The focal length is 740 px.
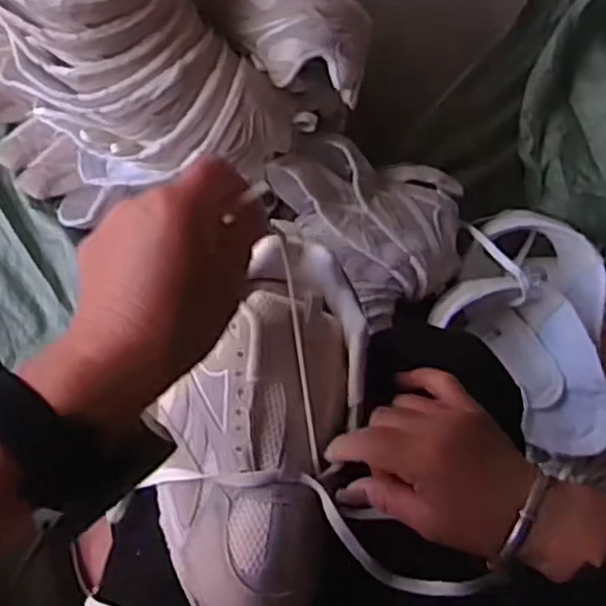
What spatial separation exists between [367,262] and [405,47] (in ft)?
1.620

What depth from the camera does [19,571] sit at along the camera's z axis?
2.567 feet

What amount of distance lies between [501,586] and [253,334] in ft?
0.718

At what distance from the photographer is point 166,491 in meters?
0.471

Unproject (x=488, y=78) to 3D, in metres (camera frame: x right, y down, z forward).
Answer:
(0.272, -0.329, 1.087)

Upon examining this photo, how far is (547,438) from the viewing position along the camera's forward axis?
80.7 cm

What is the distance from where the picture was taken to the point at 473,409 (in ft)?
1.448

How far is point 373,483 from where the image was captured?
0.438m

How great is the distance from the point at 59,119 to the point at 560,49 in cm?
63.7

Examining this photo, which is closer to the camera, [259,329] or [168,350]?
[168,350]

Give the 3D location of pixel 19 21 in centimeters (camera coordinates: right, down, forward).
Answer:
(-25.0, -24.8, 66.4)

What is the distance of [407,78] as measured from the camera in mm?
1129

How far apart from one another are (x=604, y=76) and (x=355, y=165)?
0.445 m

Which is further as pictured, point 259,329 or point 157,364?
point 259,329

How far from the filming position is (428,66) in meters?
1.124

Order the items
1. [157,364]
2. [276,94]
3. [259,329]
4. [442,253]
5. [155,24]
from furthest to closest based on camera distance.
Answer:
[442,253], [276,94], [155,24], [259,329], [157,364]

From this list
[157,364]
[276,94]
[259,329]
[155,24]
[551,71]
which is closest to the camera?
[157,364]

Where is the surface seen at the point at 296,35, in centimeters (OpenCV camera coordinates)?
(-0.7, -25.8, 71.9)

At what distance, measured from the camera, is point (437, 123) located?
43.91 inches

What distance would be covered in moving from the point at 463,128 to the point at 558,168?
18.7 cm

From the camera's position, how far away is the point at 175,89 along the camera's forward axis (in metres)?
0.698

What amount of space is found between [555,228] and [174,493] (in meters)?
0.587

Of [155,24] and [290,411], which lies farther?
[155,24]
